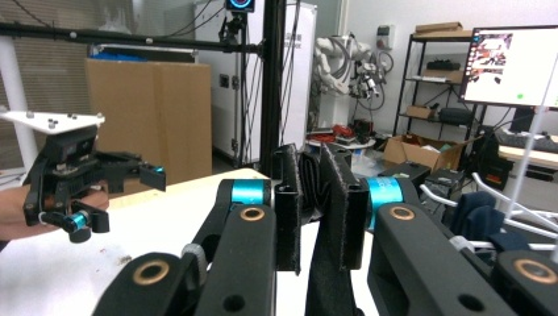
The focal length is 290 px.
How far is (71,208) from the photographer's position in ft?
0.917

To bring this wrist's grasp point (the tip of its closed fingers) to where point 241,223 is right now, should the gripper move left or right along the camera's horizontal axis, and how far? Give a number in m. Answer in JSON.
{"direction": "left", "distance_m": 0.017}

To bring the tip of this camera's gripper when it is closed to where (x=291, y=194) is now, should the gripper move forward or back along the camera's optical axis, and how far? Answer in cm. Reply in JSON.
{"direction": "back", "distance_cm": 3.4}

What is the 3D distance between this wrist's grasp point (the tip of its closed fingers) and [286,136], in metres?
2.492

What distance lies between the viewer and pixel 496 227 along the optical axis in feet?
0.618

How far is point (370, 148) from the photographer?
3311 millimetres

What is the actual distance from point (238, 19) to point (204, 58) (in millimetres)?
1348

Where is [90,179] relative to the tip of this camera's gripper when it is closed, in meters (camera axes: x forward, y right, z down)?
(0.225, -0.233, 0.020)

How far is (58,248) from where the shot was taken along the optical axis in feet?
1.513

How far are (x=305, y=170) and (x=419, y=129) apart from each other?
133.27 inches

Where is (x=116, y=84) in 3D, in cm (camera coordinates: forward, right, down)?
(171.7, -98.4, -43.7)

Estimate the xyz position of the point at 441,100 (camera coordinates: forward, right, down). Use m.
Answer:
(3.020, 1.719, -0.600)

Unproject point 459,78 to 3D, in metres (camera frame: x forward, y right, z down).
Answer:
(2.642, 1.678, -0.734)

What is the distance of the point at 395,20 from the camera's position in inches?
125.45

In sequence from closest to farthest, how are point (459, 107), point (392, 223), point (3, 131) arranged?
point (392, 223) < point (3, 131) < point (459, 107)

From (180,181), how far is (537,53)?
218.4cm

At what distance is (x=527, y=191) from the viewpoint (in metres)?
1.510

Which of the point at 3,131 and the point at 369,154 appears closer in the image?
the point at 3,131

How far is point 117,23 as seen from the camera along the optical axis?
2.574 metres

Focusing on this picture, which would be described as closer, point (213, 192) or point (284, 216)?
point (284, 216)

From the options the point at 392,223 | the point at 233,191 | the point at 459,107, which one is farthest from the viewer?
the point at 459,107

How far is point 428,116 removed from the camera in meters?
2.862

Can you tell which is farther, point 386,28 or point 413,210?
point 386,28

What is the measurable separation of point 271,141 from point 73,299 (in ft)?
4.122

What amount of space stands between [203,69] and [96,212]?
74.63 inches

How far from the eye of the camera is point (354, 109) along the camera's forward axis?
371.6cm

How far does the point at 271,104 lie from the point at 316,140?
1641mm
